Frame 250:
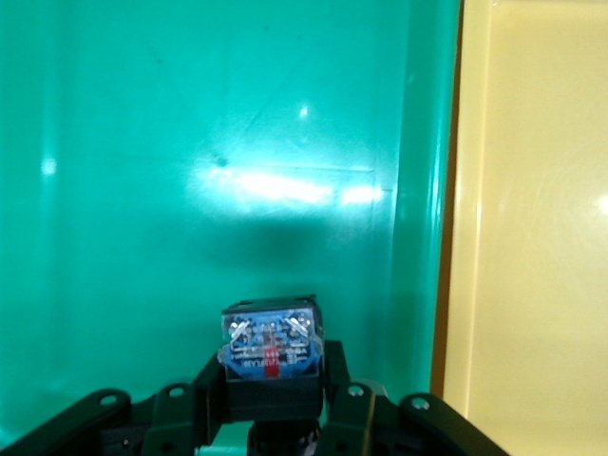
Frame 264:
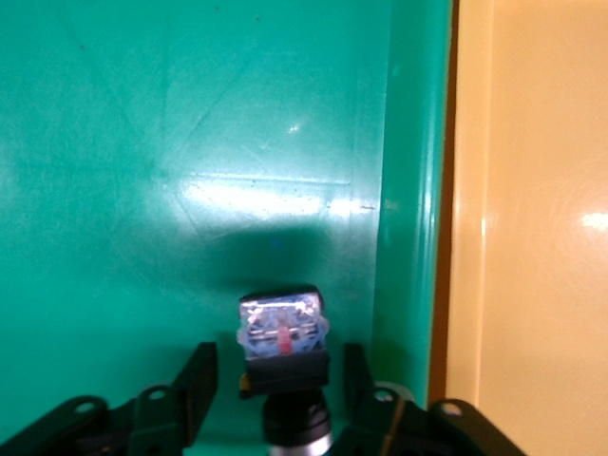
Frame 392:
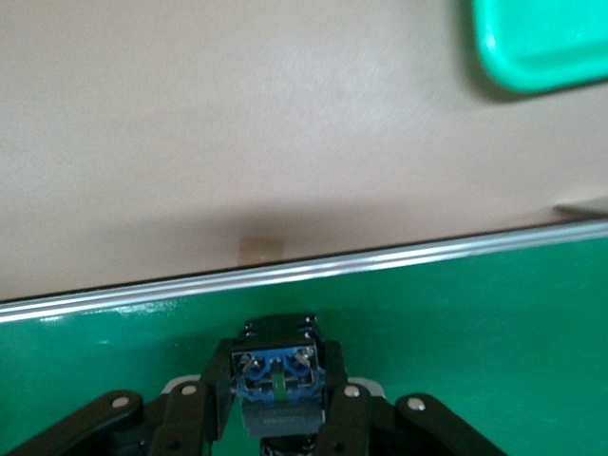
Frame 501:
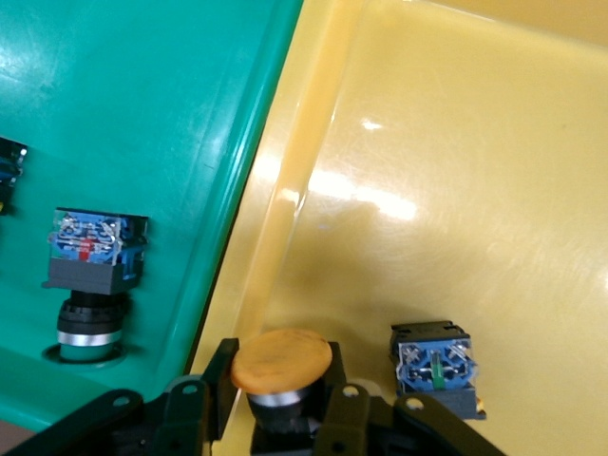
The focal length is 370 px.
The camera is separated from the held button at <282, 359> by 12.7 cm.
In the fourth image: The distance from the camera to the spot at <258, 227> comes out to 17.0 cm.
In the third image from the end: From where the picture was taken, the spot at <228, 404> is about 17.6 cm away.
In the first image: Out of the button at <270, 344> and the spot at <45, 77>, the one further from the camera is the spot at <45, 77>.
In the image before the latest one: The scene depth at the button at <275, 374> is 14.2 cm.
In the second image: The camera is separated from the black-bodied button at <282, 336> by 14.9 cm.
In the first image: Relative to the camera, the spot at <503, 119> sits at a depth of 22.1 cm.
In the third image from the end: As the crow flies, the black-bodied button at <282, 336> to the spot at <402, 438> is 6.1 cm.
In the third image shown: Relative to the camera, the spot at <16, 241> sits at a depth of 24.2 cm.
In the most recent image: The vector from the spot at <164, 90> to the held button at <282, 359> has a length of 15.5 cm.
